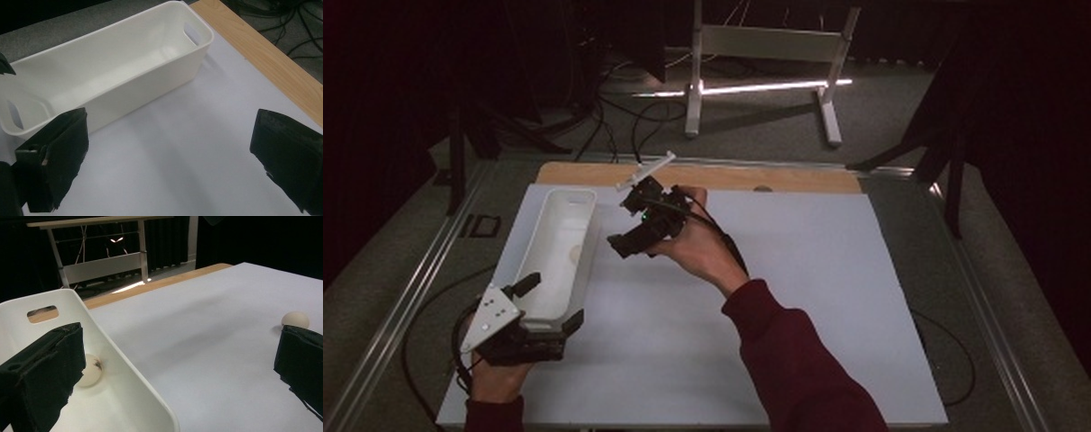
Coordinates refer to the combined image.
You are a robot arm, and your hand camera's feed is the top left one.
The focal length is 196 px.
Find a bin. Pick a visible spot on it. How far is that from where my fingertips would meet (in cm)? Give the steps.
Where the fingertips would meet: at (164, 118), depth ≈ 11.2 cm
Bin: at (139, 76), depth ≈ 23.3 cm
Ahead = object depth − fingertip depth = 23.3 − 11.2 = 12.1 cm
Right of the fingertips ≈ -2.1 cm
Down from the fingertips ≈ -4.3 cm
Total distance = √(ahead² + right² + down²) = √(12.1² + (-2.1)² + (-4.3)²) = 13.0 cm
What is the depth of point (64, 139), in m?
0.063
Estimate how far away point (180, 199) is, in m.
0.258
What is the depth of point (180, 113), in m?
0.314
